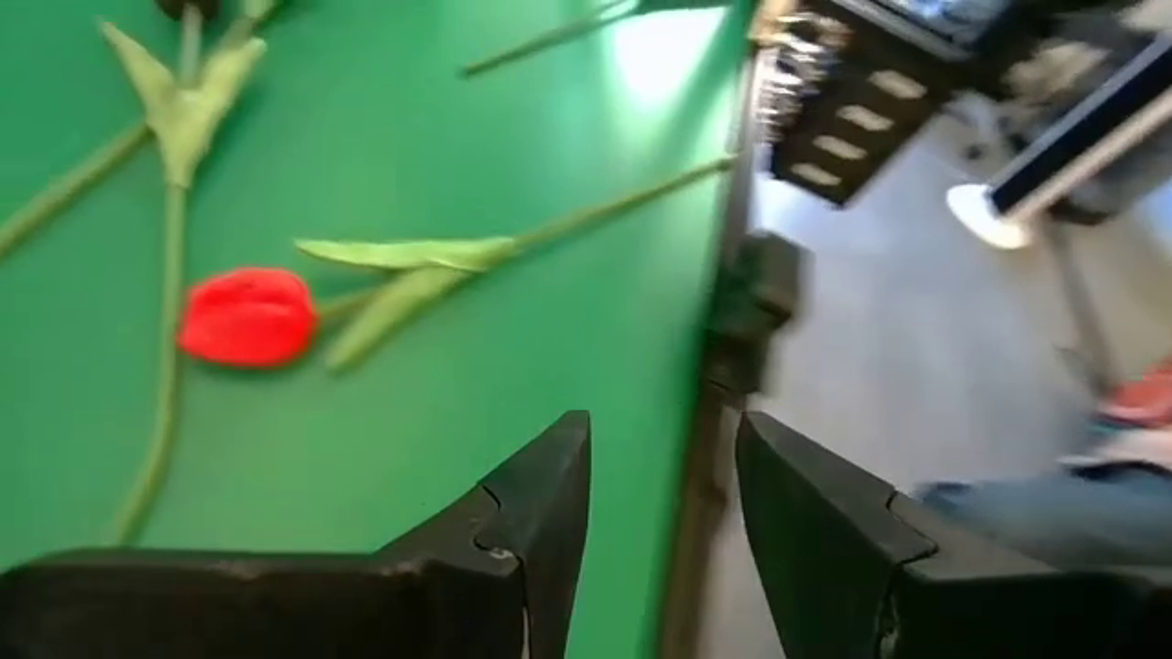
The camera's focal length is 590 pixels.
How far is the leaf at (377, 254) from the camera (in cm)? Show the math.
Physical size: about 9.3 cm
Edges: (306, 254), (511, 254)
Size in pixels = 511 - 306 = 205 px
Depth = focal length * physical size / size in pixels = 590 * 9.3 / 205 = 26.8 cm
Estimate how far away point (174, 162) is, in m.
0.253
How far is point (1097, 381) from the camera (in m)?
1.902
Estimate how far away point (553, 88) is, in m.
0.379
